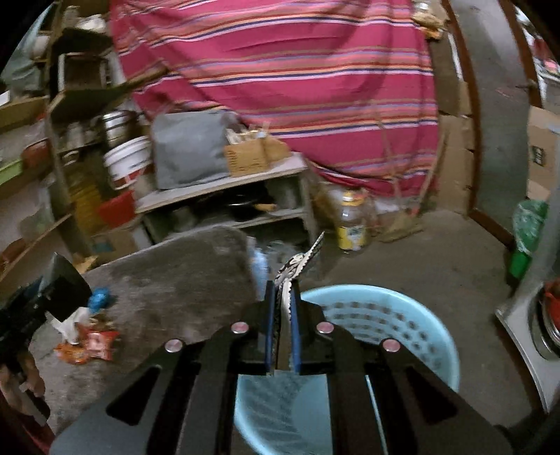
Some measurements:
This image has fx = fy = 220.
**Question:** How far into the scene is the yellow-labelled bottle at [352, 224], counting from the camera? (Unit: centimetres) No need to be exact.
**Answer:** 106 centimetres.

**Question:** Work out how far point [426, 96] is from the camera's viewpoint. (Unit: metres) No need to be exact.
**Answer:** 0.93 metres.

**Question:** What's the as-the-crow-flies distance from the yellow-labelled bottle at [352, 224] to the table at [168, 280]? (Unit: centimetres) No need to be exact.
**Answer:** 91 centimetres.

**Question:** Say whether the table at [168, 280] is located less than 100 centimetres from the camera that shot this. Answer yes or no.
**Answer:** Yes.

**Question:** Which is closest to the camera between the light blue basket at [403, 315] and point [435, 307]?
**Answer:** The light blue basket at [403, 315].

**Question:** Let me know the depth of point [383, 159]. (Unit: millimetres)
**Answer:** 1134 millimetres.

